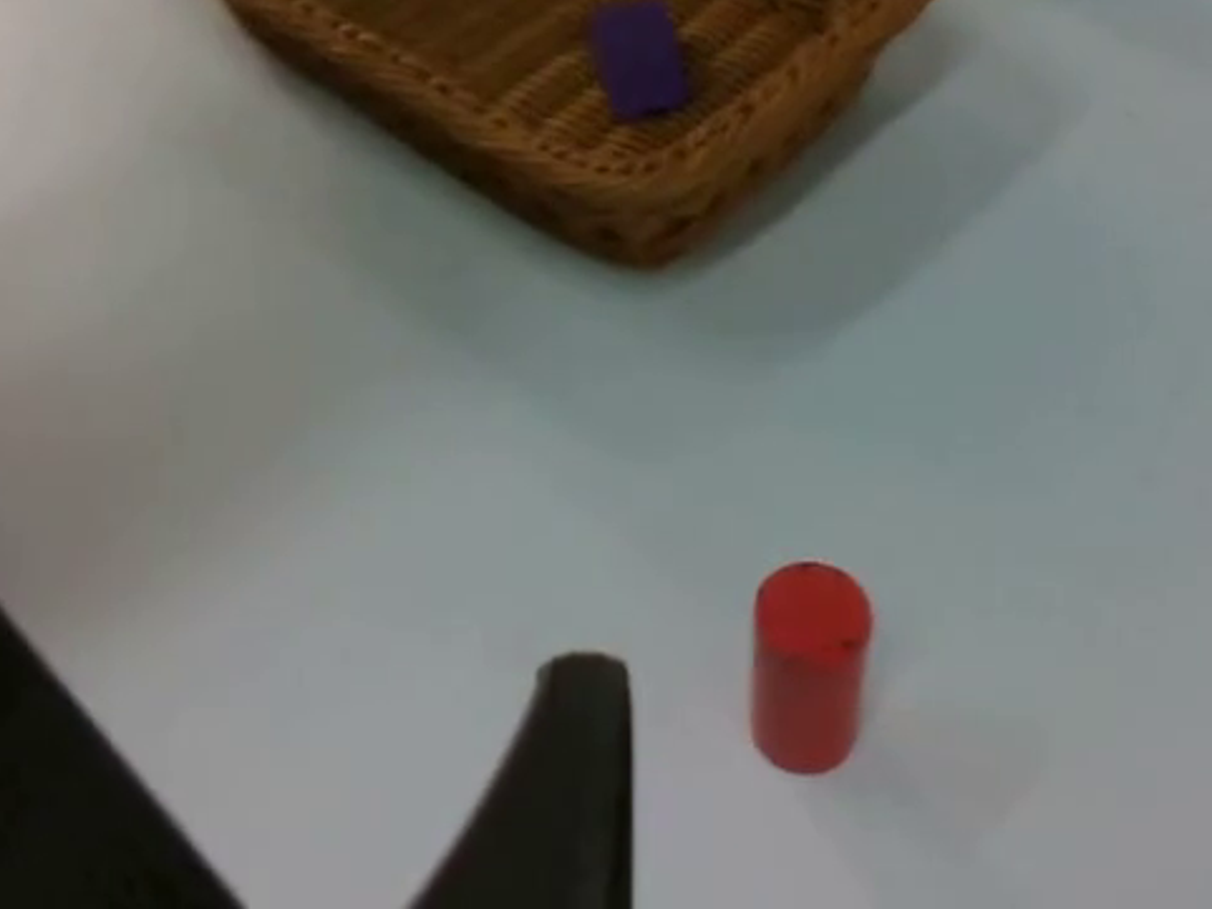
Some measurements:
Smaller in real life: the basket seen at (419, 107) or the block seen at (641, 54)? The block.
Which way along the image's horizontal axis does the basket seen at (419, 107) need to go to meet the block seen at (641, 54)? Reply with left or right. Right.
